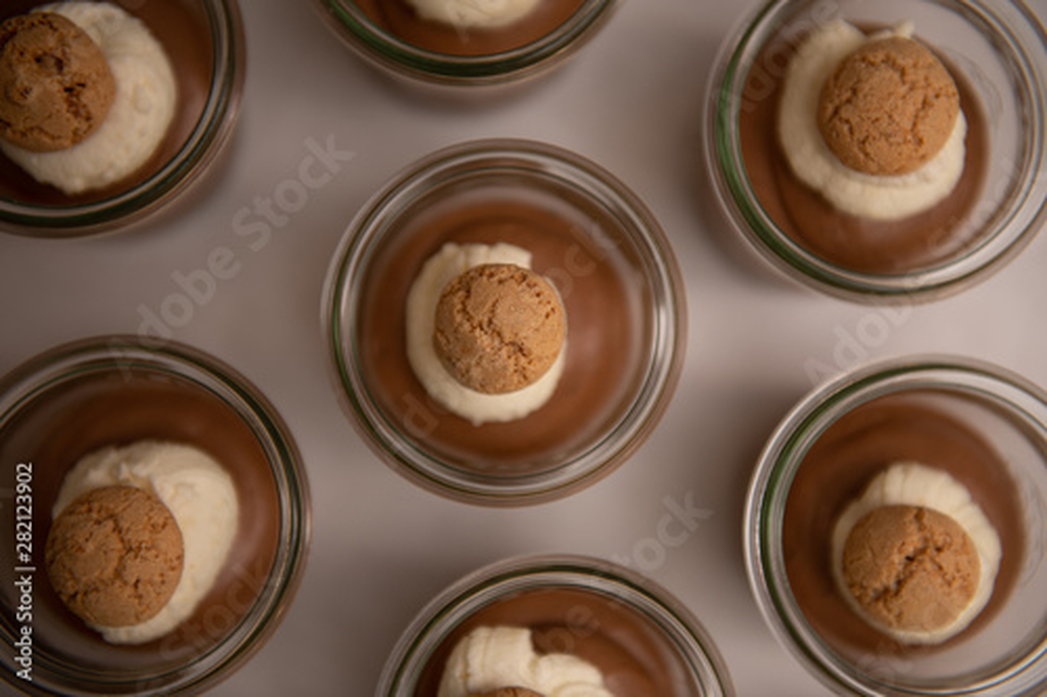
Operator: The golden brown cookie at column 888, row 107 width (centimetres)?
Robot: around 3.2 centimetres
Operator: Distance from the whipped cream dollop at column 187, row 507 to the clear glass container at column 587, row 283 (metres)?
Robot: around 0.111 metres
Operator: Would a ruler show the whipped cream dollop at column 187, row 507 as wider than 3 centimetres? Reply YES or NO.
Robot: YES
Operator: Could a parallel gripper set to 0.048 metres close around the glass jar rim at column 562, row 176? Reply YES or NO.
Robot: NO
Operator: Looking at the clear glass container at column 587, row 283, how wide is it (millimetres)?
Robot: around 88 millimetres
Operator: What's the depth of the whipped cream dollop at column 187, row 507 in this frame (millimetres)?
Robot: around 297 millimetres
